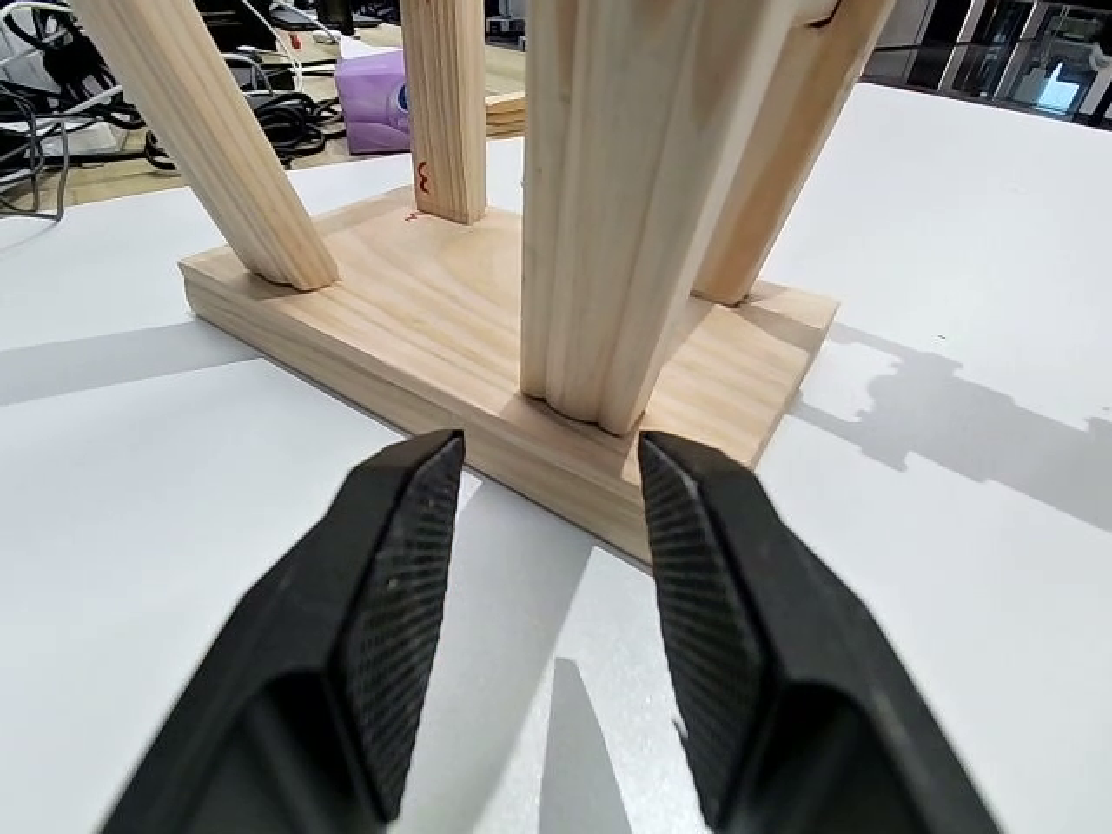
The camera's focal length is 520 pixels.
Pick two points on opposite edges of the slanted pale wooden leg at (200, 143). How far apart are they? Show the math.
True size ≈ 3.1 cm
Opposite edges: (174, 160), (249, 112)
Size in the image = sqrt((249 - 174)^2 + (160 - 112)^2) = 89 px
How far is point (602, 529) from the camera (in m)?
0.154
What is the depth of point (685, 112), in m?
0.091
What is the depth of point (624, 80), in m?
0.092
